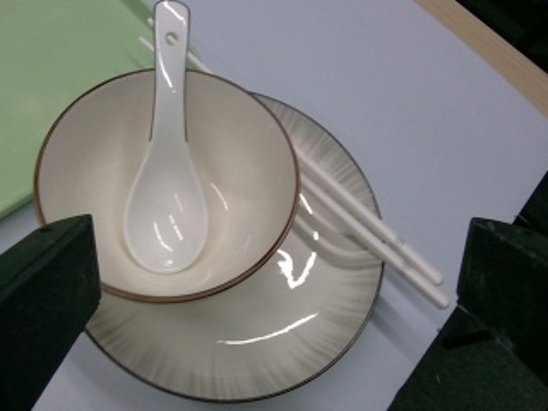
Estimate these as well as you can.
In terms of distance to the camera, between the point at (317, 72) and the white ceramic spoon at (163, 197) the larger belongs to the point at (317, 72).
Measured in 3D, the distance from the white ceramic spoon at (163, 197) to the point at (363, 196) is 4.8 in.
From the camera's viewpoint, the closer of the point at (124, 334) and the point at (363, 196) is the point at (124, 334).
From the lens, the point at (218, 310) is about 8.1 in away.
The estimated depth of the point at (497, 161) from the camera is 12.7 in.
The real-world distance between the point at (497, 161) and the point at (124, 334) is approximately 12.4 in.
